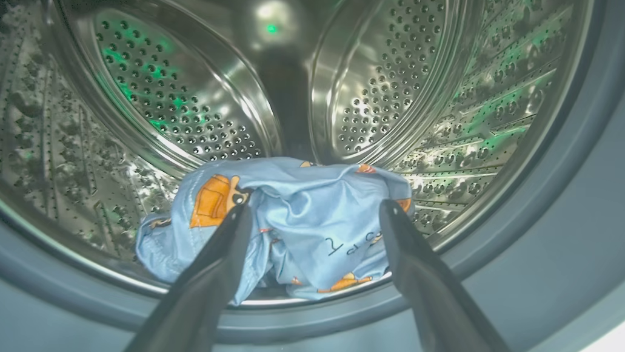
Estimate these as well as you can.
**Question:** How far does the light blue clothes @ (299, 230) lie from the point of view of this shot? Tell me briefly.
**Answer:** That's 17.9 cm.

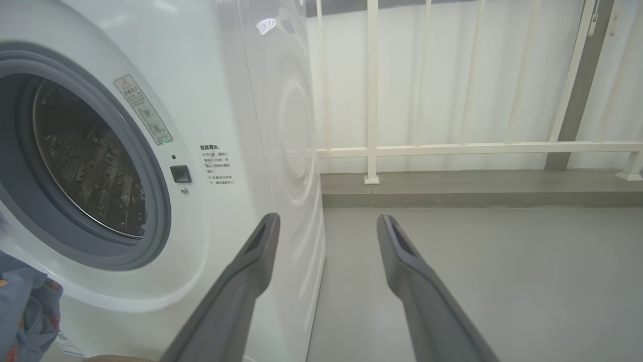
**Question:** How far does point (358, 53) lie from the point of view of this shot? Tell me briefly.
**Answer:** That's 105.1 cm.

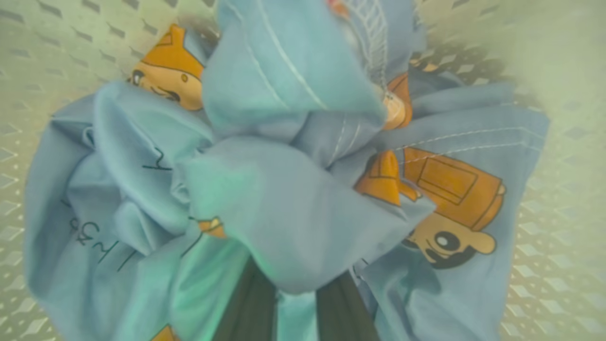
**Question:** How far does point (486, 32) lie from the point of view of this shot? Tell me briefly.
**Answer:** That's 9.4 cm.

